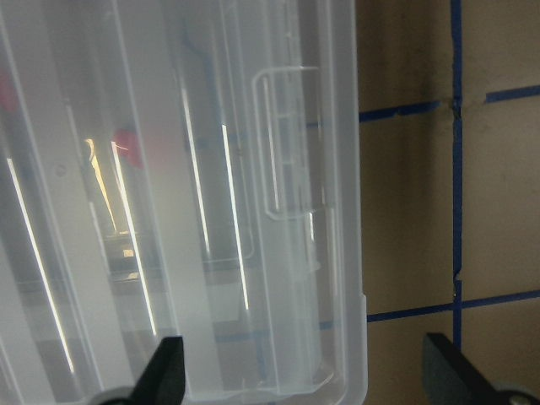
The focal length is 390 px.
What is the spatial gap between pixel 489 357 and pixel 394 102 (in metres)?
0.347

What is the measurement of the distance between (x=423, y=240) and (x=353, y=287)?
203 mm

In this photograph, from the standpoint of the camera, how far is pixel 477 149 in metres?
0.410

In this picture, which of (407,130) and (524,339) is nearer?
(407,130)

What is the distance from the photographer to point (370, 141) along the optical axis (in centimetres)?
40.4

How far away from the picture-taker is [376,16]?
369 millimetres

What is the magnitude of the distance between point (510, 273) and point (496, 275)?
0.053 ft

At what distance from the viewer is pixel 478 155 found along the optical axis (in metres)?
0.412

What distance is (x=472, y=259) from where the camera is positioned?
1.470 feet

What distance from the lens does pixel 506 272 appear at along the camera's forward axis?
454mm

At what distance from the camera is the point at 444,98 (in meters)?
0.393

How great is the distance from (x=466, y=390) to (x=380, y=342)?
39.6 cm

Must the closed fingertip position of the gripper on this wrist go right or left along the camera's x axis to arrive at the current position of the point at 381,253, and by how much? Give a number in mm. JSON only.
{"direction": "right", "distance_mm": 110}

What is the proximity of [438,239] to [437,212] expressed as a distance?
0.033 m

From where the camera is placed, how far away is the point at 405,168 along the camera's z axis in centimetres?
41.4

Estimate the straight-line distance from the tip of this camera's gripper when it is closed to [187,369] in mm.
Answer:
239

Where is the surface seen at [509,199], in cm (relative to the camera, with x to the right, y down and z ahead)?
(25.7, 0.0, 42.7)

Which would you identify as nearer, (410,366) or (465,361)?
(465,361)

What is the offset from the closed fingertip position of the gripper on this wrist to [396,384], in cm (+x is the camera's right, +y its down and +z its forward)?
(14.6, 17.7, 34.1)

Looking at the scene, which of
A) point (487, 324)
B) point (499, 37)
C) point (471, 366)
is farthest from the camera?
point (487, 324)

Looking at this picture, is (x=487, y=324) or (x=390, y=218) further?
(x=487, y=324)

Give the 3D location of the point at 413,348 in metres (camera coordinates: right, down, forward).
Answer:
(0.172, 0.186, 0.485)

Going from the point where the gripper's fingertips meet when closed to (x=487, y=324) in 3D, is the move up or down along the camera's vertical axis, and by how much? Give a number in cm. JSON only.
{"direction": "down", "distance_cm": 9.2}

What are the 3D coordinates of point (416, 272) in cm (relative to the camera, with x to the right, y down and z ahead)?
(16.4, 8.4, 45.1)

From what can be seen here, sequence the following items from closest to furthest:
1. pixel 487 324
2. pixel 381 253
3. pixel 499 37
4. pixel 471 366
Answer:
1. pixel 471 366
2. pixel 499 37
3. pixel 381 253
4. pixel 487 324

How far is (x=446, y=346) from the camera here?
0.133 meters

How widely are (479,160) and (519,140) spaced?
45mm
